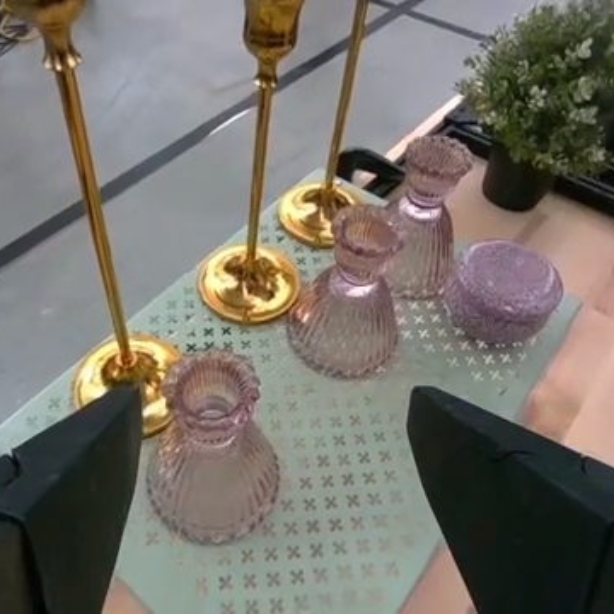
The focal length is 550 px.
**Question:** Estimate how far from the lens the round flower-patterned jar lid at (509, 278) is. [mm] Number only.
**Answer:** 323

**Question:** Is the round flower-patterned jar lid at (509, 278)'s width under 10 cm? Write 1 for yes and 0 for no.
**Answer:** 1

